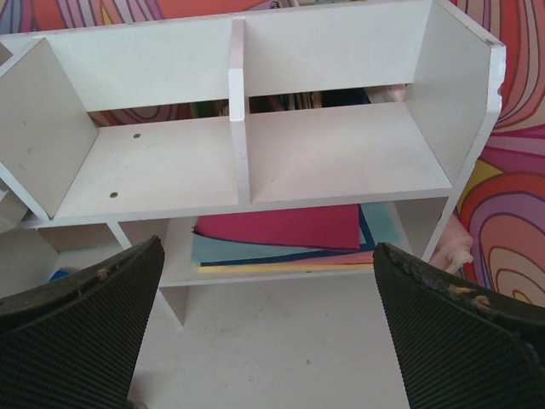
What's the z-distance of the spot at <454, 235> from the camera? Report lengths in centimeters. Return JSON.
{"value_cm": 48.9}
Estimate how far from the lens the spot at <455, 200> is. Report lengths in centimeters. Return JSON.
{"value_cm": 31.3}
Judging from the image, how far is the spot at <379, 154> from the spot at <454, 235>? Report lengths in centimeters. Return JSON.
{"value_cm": 24.0}
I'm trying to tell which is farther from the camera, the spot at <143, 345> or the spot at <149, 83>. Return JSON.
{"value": "spot at <143, 345>"}
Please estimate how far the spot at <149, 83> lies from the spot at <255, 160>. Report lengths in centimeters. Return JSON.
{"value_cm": 14.2}
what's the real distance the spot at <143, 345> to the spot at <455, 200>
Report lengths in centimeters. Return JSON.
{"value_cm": 43.9}
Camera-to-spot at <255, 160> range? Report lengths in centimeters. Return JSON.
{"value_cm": 34.2}
